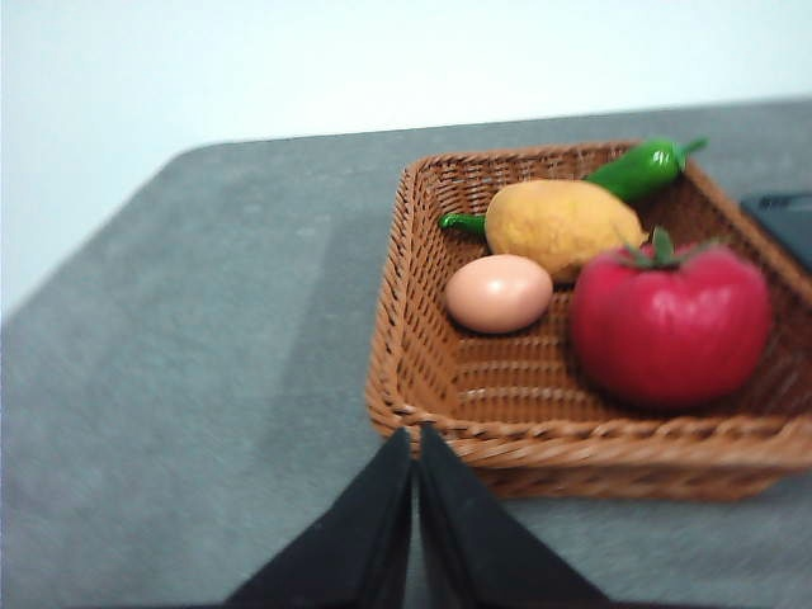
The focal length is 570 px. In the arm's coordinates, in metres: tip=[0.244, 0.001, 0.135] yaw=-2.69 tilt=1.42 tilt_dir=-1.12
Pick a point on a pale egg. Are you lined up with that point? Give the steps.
Pale egg: at (497, 293)
Where the gripper would land if lowered vertically: below the image
Offset right in the image ~ 0.041 m
Offset up in the image ~ 0.174 m
Image right, in the arm's axes = (cos(yaw), sin(yaw)) = (cos(-2.69), sin(-2.69)) = (-0.900, -0.436)
Image up, in the arm's axes = (-sin(yaw), cos(yaw)) = (0.436, -0.900)
Move = offset right * image right + offset up * image up = 0.041 * (-0.900, -0.436) + 0.174 * (0.436, -0.900) = (0.039, -0.174) m
Target = tip + move = (0.244, 0.001) + (0.039, -0.174) = (0.283, -0.173) m
Length of the move = sqrt(0.039**2 + (-0.174)**2) = 0.178 m
Lined up (within 0.02 m)? 0.178 >= 0.02, so no
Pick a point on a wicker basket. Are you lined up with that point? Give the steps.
Wicker basket: at (419, 367)
Where the gripper would land if lowered vertically: below the image
Offset right in the image ~ -0.001 m
Offset up in the image ~ 0.122 m
Image right, in the arm's axes = (cos(yaw), sin(yaw)) = (cos(-2.69), sin(-2.69)) = (-0.900, -0.436)
Image up, in the arm's axes = (-sin(yaw), cos(yaw)) = (0.436, -0.900)
Move = offset right * image right + offset up * image up = -0.001 * (-0.900, -0.436) + 0.122 * (0.436, -0.900) = (0.054, -0.109) m
Target = tip + move = (0.244, 0.001) + (0.054, -0.109) = (0.298, -0.108) m
Length of the move = sqrt(0.054**2 + (-0.109)**2) = 0.122 m
Lined up (within 0.02 m)? 0.122 >= 0.02, so no
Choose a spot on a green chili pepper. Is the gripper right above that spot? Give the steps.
Green chili pepper: at (647, 165)
Where the gripper would land if lowered vertically: below the image
Offset right in the image ~ 0.146 m
Offset up in the image ~ 0.271 m
Image right, in the arm's axes = (cos(yaw), sin(yaw)) = (cos(-2.69), sin(-2.69)) = (-0.900, -0.436)
Image up, in the arm's axes = (-sin(yaw), cos(yaw)) = (0.436, -0.900)
Move = offset right * image right + offset up * image up = 0.146 * (-0.900, -0.436) + 0.271 * (0.436, -0.900) = (-0.013, -0.308) m
Target = tip + move = (0.244, 0.001) + (-0.013, -0.308) = (0.231, -0.307) m
Length of the move = sqrt((-0.013)**2 + (-0.308)**2) = 0.308 m
Lined up (within 0.02 m)? 0.308 >= 0.02, so no
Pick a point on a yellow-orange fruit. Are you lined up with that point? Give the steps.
Yellow-orange fruit: at (563, 226)
Where the gripper would land if lowered vertically: below the image
Offset right in the image ~ 0.083 m
Offset up in the image ~ 0.214 m
Image right, in the arm's axes = (cos(yaw), sin(yaw)) = (cos(-2.69), sin(-2.69)) = (-0.900, -0.436)
Image up, in the arm's axes = (-sin(yaw), cos(yaw)) = (0.436, -0.900)
Move = offset right * image right + offset up * image up = 0.083 * (-0.900, -0.436) + 0.214 * (0.436, -0.900) = (0.019, -0.229) m
Target = tip + move = (0.244, 0.001) + (0.019, -0.229) = (0.263, -0.228) m
Length of the move = sqrt(0.019**2 + (-0.229)**2) = 0.230 m
Lined up (within 0.02 m)? 0.230 >= 0.02, so no
